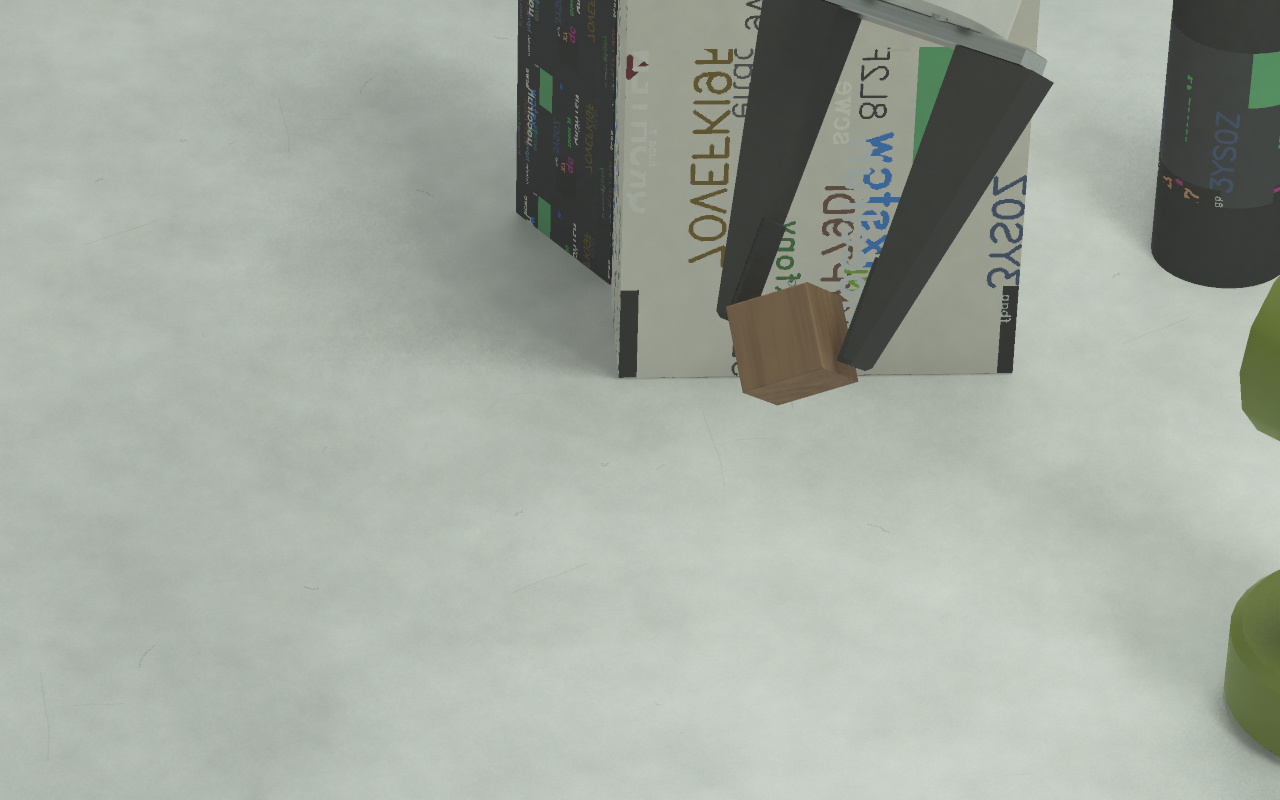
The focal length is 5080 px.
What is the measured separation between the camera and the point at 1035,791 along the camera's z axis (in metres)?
1.877

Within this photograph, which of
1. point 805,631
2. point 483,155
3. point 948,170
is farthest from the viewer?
point 483,155

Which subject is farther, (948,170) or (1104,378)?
(1104,378)

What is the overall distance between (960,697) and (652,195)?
26.4cm

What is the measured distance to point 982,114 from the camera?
1.522 meters

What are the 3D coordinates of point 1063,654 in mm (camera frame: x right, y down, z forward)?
(163, 98, 1950)

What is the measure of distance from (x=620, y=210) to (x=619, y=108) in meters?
0.042

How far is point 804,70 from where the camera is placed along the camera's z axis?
1.550 m

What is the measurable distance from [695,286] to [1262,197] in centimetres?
25.5

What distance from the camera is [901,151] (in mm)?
2053

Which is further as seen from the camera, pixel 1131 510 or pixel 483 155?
pixel 483 155

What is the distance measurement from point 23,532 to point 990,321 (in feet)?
1.342

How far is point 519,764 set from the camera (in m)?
1.884

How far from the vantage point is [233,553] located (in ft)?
6.542

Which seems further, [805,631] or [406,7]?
[406,7]

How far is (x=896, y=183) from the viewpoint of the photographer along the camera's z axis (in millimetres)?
2062

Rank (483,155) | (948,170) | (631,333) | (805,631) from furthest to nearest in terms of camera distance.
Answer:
(483,155)
(631,333)
(805,631)
(948,170)

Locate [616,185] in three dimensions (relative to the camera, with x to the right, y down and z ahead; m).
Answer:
(-0.010, -0.089, 2.103)

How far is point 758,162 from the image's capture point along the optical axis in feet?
5.092

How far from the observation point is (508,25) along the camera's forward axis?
2.357m

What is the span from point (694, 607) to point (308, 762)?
177 millimetres

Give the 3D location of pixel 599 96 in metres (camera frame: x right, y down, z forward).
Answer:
(-0.017, -0.127, 2.126)

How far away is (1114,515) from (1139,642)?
3.41 inches
